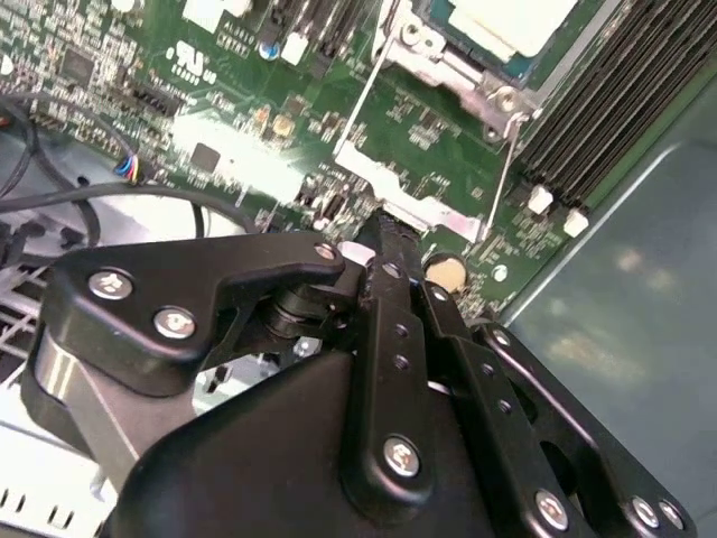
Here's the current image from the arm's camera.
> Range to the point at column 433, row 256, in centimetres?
Its depth is about 21.4 centimetres.
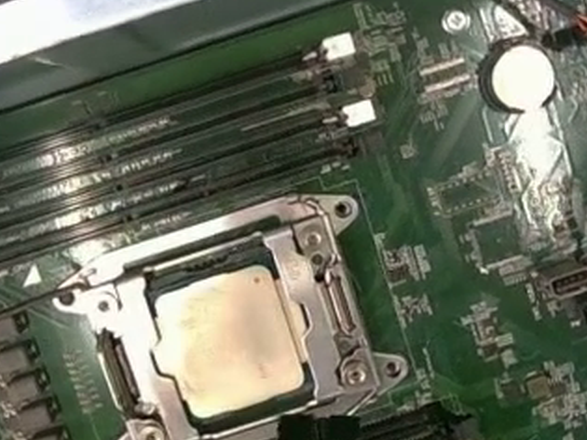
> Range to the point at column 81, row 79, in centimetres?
Its depth is about 22.3 centimetres.
